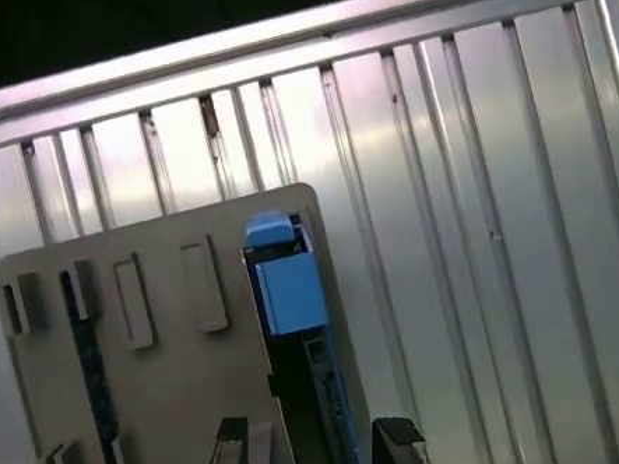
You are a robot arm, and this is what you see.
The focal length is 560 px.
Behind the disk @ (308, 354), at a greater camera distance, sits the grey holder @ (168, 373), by 0.14 m.
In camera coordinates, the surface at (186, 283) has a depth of 0.34 m.
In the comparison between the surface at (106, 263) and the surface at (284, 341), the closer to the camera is the surface at (284, 341).
